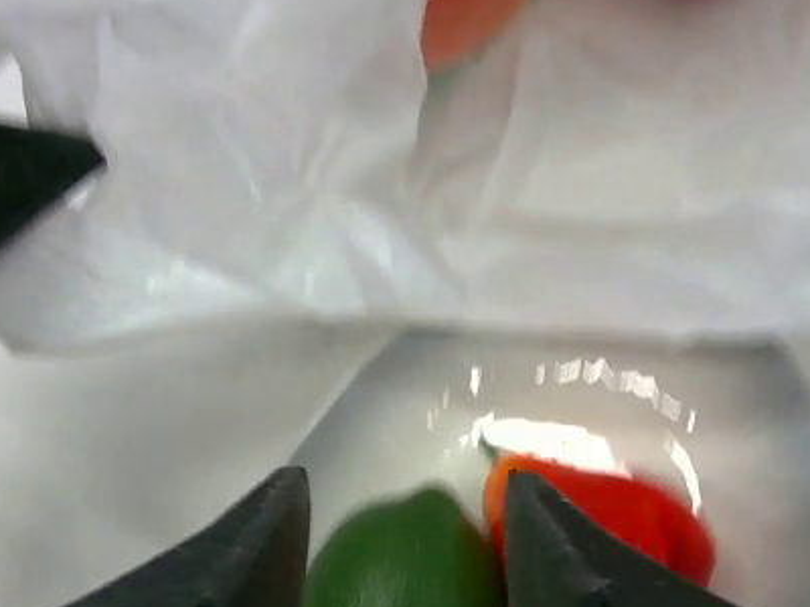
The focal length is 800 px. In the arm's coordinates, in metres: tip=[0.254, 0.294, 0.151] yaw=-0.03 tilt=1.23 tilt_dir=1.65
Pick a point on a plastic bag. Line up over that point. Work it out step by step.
Plastic bag: at (804, 148)
Going straight down, the gripper lands at: (540, 572)
Error right in the picture ≈ 0.110 m
Error up in the picture ≈ 0.153 m
Picture right, in the arm's axes = (cos(yaw), sin(yaw)) = (cos(-0.03), sin(-0.03)) = (1.000, -0.030)
Picture up, in the arm's axes = (-sin(yaw), cos(yaw)) = (0.030, 1.000)
Move = error right × picture right + error up × picture up = 0.110 × (1.000, -0.030) + 0.153 × (0.030, 1.000) = (0.115, 0.150) m
Goal = tip + move = (0.254, 0.294) + (0.115, 0.150) = (0.369, 0.444) m
Length of the move = √(0.115² + 0.150²) = 0.189 m
Lined up to begin with (within 0.02 m)? 0.189 ≥ 0.02, so no
